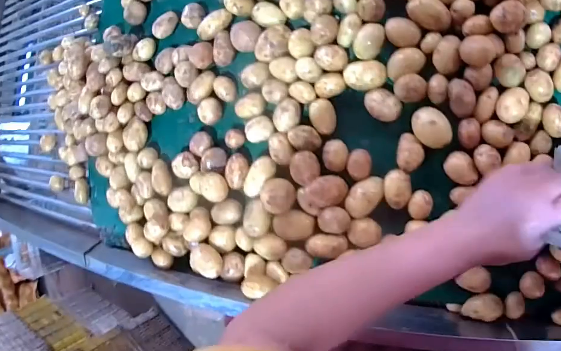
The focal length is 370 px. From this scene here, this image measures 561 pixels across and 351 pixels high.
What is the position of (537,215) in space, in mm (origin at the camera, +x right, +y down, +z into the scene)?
(217, 34, 258)

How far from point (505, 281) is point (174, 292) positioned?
470 millimetres

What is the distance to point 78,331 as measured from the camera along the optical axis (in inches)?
69.43

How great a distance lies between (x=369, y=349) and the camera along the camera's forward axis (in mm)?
468

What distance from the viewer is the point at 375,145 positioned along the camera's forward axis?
486 millimetres

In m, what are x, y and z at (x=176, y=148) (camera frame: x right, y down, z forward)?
(-0.175, -0.044, 0.595)

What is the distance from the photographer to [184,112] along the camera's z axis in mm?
575

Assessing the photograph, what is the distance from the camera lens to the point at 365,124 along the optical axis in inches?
19.37

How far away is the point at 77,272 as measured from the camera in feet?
7.78

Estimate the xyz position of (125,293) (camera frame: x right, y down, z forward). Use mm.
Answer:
(-981, 682, 2024)

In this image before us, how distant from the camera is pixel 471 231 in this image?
0.28 meters

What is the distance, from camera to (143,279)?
0.54 meters

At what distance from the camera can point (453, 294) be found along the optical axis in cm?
43.3
